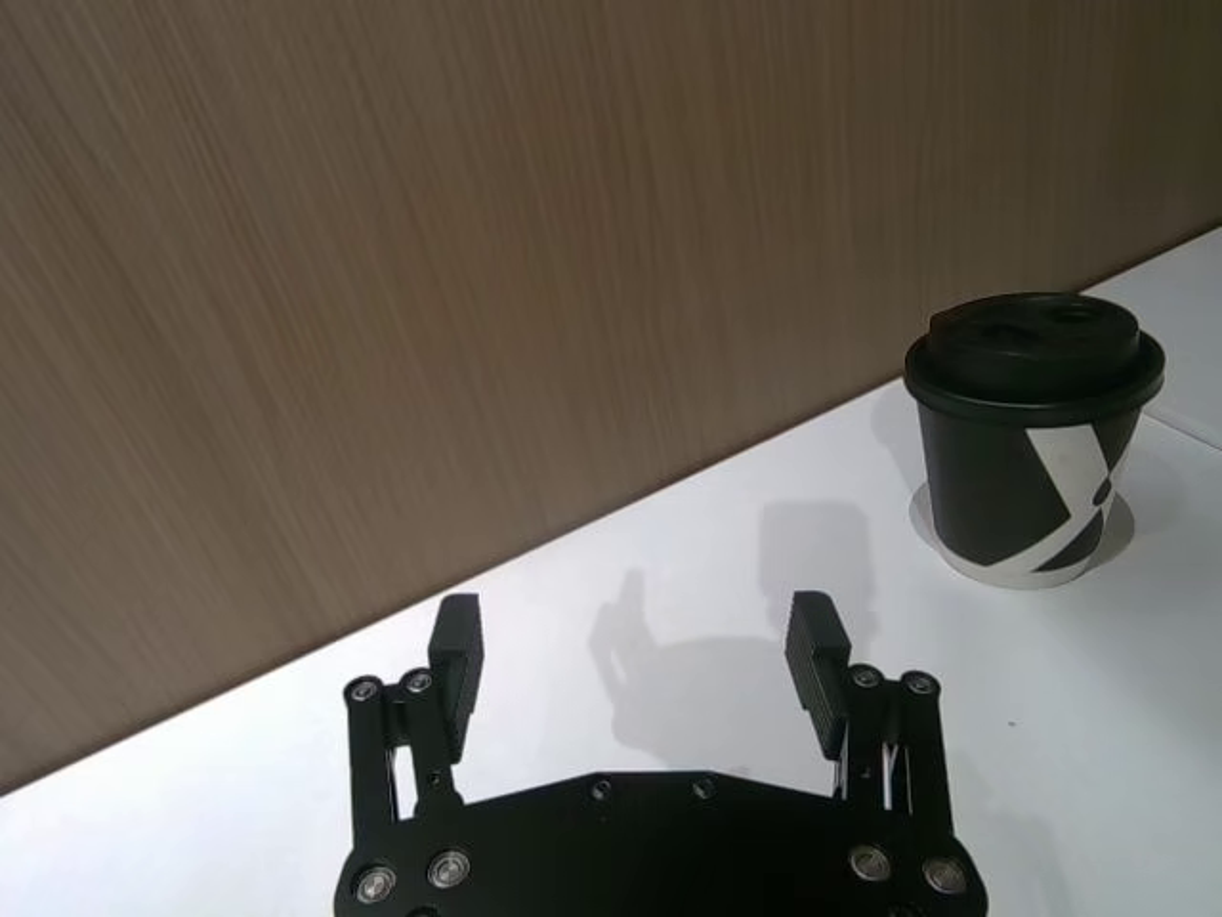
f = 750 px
[request] Tell me if the cup is wider than 20 cm.
[reply] no
[request] How big is the cup along its longest side? Use a full sentence.
[reply] Measured along its longest side, the cup is about 12.3 cm.
